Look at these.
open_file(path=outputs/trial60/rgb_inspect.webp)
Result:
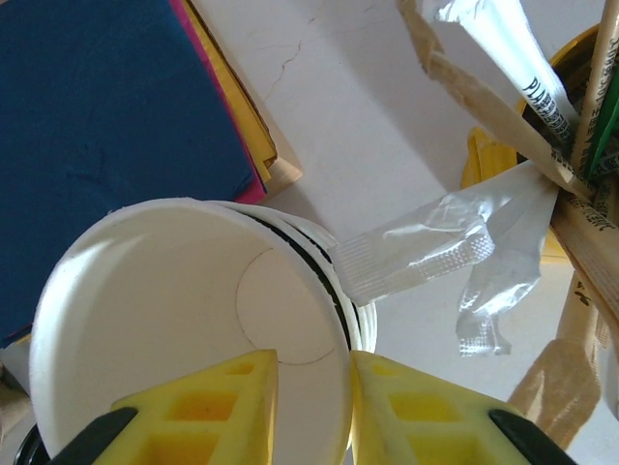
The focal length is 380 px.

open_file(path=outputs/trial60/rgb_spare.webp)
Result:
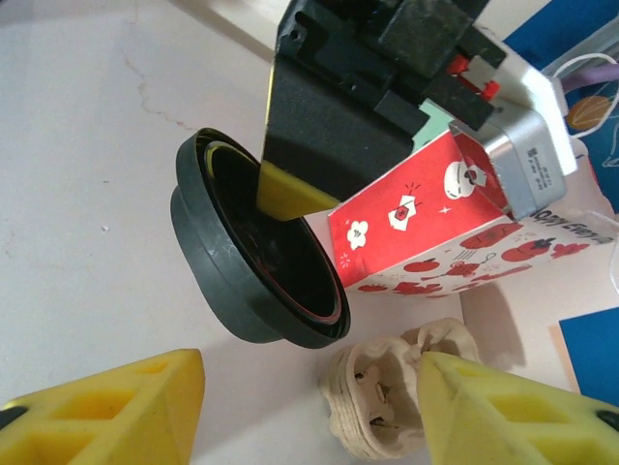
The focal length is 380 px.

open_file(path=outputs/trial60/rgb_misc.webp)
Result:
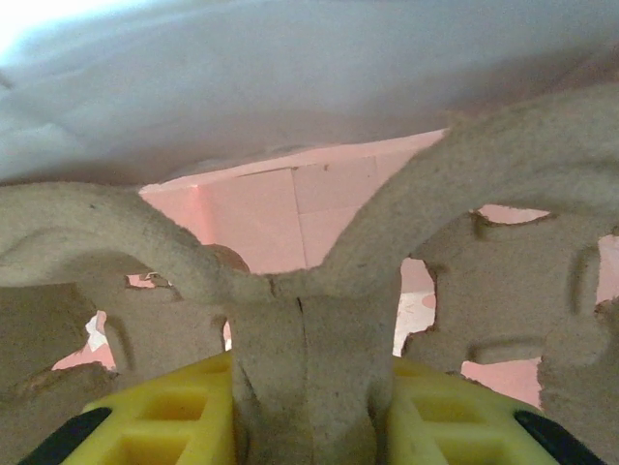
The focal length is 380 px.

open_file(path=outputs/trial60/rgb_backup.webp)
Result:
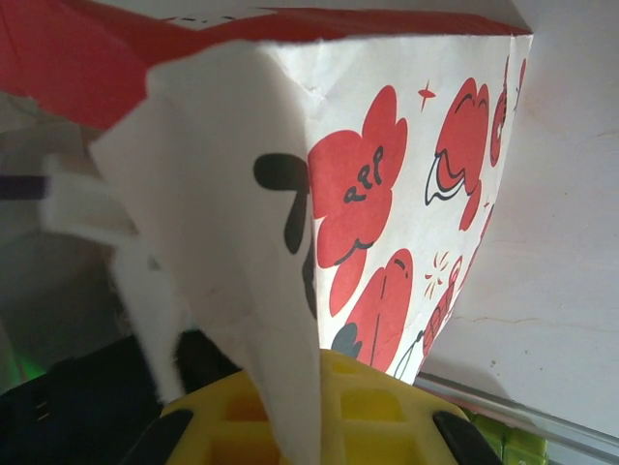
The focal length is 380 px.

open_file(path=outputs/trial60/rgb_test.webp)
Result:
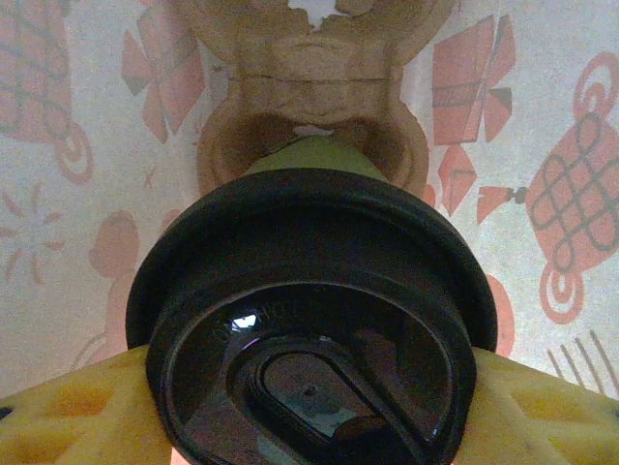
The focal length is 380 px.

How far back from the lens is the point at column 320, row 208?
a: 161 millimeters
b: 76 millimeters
b: 76 millimeters
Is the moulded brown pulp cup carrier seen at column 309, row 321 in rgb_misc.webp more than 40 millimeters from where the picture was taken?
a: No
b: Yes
b: Yes
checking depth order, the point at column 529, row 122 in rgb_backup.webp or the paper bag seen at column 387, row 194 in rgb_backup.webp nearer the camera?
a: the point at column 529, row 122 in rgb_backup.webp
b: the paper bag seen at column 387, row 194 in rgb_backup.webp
b: the paper bag seen at column 387, row 194 in rgb_backup.webp
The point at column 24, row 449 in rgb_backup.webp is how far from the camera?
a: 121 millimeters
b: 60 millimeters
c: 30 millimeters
a: 121 millimeters
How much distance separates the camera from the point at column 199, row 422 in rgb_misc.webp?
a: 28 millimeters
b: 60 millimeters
b: 60 millimeters
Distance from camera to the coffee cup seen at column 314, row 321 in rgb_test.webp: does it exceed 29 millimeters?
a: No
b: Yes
b: Yes
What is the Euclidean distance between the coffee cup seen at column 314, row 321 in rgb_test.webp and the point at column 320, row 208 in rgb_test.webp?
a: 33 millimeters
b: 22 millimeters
b: 22 millimeters
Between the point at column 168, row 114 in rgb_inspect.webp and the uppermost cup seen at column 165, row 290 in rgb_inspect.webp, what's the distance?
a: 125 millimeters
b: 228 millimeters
a: 125 millimeters
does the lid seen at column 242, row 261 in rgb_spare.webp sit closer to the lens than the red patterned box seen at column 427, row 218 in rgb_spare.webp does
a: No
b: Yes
b: Yes
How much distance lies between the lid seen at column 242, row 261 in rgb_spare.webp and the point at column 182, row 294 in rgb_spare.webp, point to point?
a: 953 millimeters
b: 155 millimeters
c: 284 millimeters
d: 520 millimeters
c: 284 millimeters
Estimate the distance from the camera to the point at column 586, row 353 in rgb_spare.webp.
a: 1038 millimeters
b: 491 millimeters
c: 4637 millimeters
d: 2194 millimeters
b: 491 millimeters
